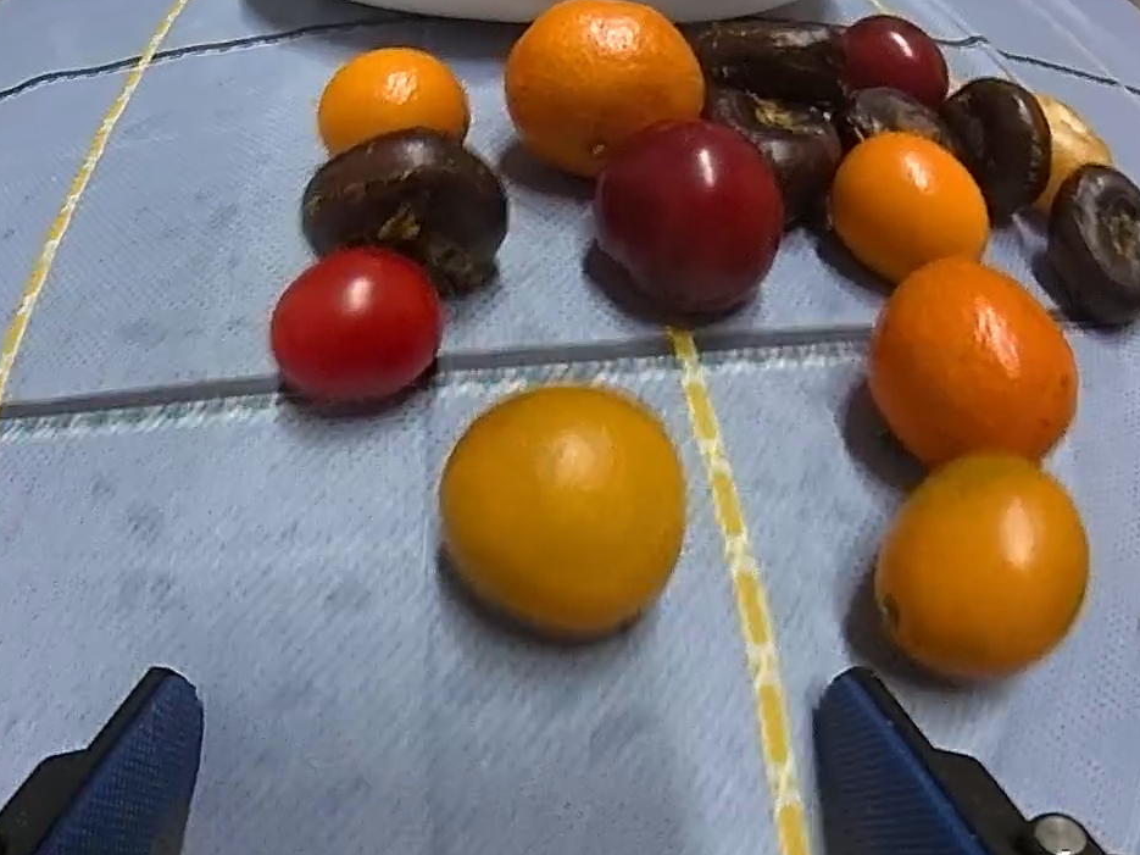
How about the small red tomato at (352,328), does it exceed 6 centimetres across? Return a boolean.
false

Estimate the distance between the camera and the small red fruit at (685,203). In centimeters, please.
13.3 centimetres

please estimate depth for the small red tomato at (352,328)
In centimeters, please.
12.7 centimetres

